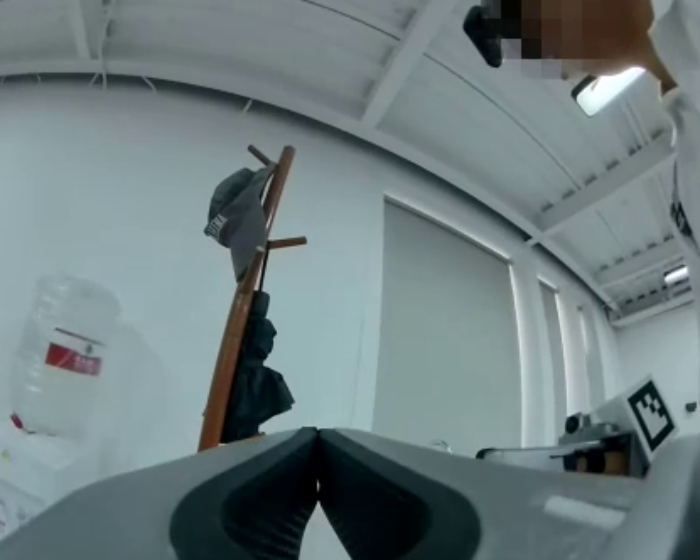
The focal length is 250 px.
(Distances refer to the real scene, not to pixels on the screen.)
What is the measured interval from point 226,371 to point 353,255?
1003 millimetres

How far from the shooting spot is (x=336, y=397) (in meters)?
0.963

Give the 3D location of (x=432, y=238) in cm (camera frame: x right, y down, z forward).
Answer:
(63.4, -32.0, 194.2)

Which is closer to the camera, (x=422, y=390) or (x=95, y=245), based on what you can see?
(x=95, y=245)

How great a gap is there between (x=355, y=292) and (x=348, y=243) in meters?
0.273

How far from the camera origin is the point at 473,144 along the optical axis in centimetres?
175.1

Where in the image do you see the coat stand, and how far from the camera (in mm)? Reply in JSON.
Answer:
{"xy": [230, 353], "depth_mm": 378}

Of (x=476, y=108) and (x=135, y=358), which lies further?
(x=476, y=108)

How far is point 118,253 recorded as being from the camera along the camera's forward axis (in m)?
0.780

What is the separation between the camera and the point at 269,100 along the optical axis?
1.380m

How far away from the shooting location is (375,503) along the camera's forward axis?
6.1 cm

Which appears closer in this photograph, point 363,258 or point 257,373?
point 257,373

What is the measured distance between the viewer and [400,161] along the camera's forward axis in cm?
186.8

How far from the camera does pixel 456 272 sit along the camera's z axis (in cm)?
191.7

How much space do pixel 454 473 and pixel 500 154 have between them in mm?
2321

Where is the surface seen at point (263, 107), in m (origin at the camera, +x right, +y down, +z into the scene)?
(-0.552, -1.199, 1.525)

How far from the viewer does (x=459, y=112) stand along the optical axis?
5.099 ft

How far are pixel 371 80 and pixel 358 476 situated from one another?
6.254 feet
